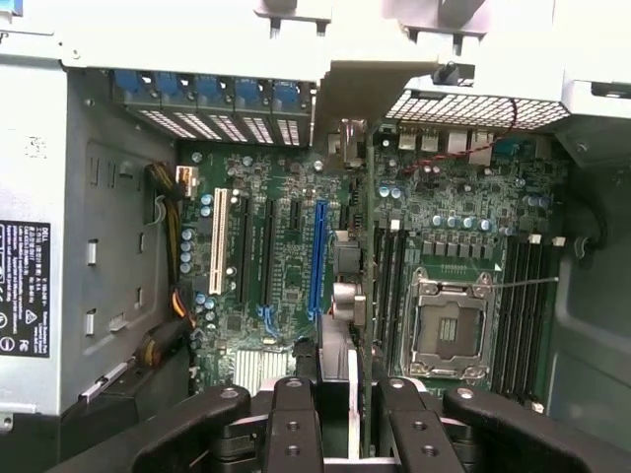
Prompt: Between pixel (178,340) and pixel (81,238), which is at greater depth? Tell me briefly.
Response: That's pixel (178,340).

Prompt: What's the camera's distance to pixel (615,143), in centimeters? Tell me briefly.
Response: Maybe 23.0 centimeters.

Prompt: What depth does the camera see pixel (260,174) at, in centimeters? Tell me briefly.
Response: Pixel (260,174) sits about 32.2 centimeters away.

